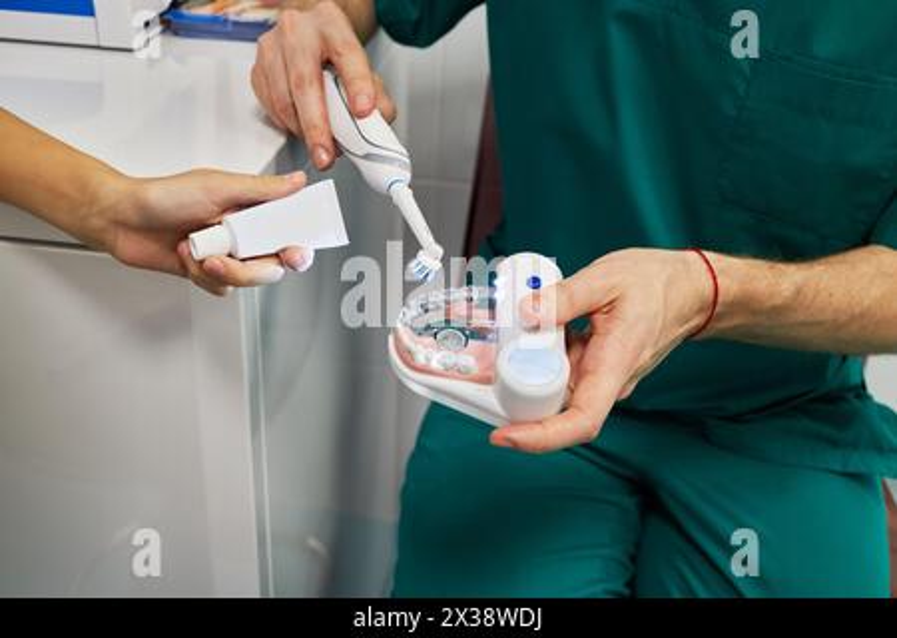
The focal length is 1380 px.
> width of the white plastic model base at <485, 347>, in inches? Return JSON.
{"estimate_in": 4.8}
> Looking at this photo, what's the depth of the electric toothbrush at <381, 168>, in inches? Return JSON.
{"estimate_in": 41.3}
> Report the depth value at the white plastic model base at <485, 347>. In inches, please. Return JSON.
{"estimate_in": 37.9}
